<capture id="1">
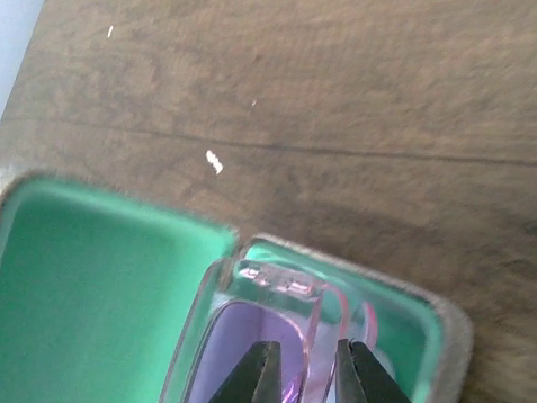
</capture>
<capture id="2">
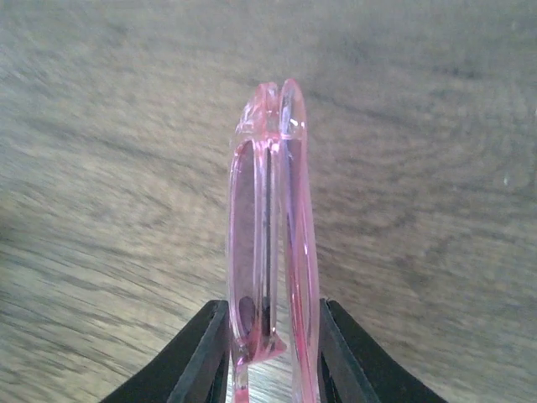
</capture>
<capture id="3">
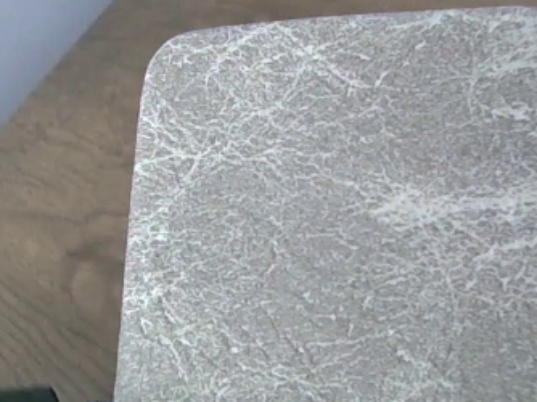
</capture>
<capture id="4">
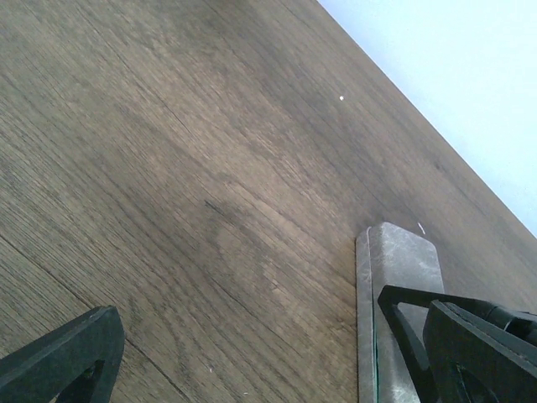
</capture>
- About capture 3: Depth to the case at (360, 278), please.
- About 8.1 centimeters.
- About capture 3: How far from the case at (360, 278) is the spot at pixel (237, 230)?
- About 1.8 centimeters.
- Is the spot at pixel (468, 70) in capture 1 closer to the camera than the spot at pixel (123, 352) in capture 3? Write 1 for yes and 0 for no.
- 0
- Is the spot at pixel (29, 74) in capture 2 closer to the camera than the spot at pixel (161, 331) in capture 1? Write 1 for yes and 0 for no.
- 0
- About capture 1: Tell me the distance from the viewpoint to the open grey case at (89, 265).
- About 10.7 centimeters.
